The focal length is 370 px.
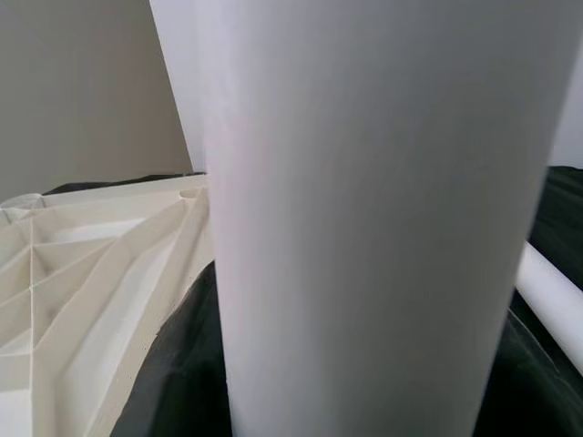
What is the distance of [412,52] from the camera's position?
0.040 metres

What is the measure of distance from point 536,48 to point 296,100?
2.8cm

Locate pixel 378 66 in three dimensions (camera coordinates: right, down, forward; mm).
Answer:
(10, -16, 41)

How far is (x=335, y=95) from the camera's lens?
0.042 m

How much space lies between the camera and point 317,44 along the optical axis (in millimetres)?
41

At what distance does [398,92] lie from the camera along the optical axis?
0.136ft

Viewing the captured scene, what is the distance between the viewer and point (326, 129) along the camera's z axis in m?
0.044

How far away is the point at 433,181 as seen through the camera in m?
0.045

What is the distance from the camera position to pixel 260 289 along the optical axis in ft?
0.179

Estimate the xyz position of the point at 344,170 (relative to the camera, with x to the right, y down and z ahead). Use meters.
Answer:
(0.007, -0.005, 0.045)

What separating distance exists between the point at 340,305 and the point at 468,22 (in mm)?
37

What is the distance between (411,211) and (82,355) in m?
0.323

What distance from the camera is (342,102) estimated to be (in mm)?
43

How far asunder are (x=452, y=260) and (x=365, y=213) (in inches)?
0.57

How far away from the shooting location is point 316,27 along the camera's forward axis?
4.1 cm

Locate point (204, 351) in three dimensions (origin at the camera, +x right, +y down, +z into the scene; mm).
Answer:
(-14, 23, 60)

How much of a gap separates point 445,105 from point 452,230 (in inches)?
0.64

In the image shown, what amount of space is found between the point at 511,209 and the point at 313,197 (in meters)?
0.027
